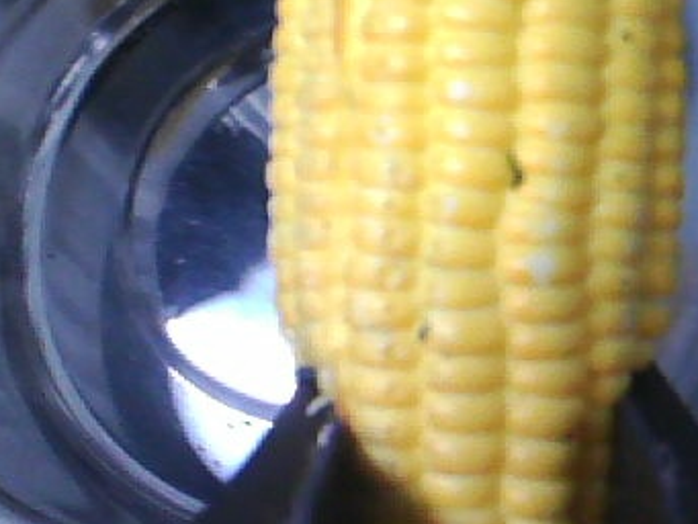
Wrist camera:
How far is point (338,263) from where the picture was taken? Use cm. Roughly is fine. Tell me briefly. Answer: Point (338,263) sits about 9 cm away.
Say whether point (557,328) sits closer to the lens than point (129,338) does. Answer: yes
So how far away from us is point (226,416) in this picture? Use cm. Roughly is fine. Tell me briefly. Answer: I'd say 31 cm.
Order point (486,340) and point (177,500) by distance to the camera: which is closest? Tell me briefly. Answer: Point (486,340) is closer.
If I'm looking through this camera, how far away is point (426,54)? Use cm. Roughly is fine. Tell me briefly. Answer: Close to 9 cm.
